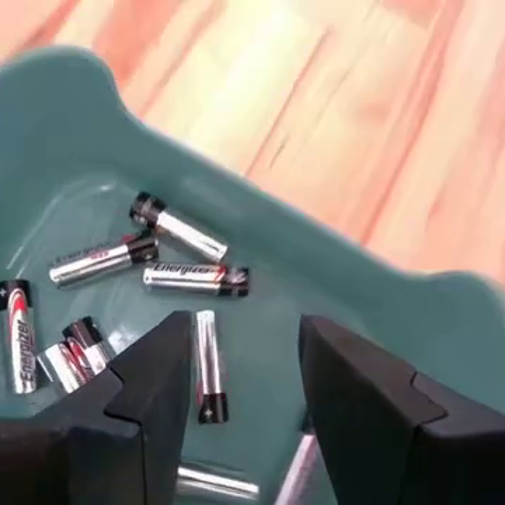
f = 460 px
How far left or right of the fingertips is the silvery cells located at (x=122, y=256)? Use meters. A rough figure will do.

0.05 m to the left

